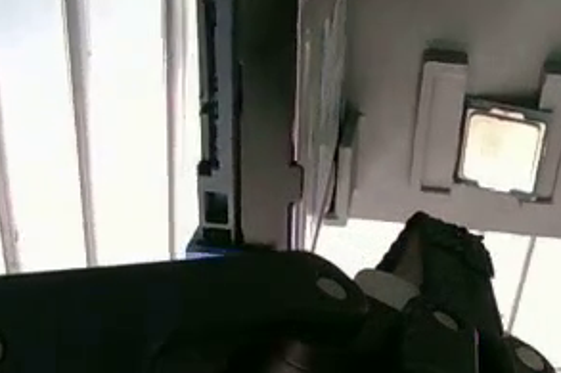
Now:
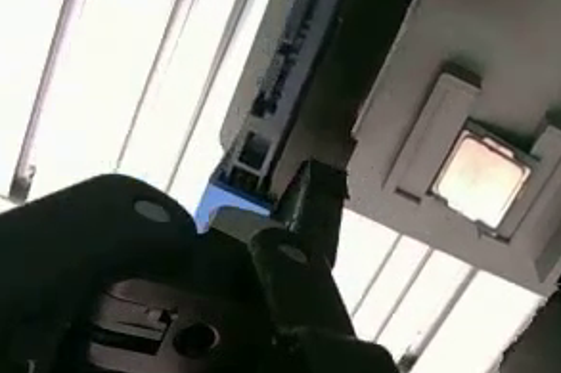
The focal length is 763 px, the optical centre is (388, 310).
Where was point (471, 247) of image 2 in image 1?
[517, 218]
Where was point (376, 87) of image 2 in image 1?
[301, 111]
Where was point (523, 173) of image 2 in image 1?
[539, 129]
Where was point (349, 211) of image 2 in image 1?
[390, 222]
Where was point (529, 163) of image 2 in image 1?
[542, 118]
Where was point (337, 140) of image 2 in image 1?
[285, 172]
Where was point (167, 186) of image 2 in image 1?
hidden
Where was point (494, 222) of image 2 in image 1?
[529, 187]
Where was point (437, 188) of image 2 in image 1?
[462, 173]
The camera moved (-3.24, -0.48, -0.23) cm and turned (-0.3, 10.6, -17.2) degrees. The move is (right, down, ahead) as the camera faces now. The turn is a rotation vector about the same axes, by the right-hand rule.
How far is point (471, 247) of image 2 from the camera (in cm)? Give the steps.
Match in image 1: (517, 218)
Lens distortion: small
Without the rotation = (517, 218) rotated by (0.3, -10.6, 17.2) degrees = (398, 236)
Shift in x = 398 − 471 = -73 px
Pixels from centre = 398 − 388 = 10 px
Depth = (focal length × move right − pixels from centre × move ahead) / shift = (763 × (-3.24) − 10 × (-0.23)) / (-73) = (-2472.12 − (-2.3)) / (-73) = -2469.82 / (-73) = 33.8 cm
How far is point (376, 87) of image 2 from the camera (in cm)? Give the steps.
Match in image 1: (301, 111)
Lens distortion: small
Without the rotation = (301, 111) rotated by (0.3, -10.6, 17.2) degrees = (222, 62)
Shift in x = 222 − 376 = -154 px
Pixels from centre = 222 − 388 = -166 px
Depth = (focal length × move right − pixels from centre × move ahead) / shift = (763 × (-3.24) − (-166) × (-0.23)) / (-154) = (-2472.12 − 38.18) / (-154) = -2510.3 / (-154) = 16.3 cm
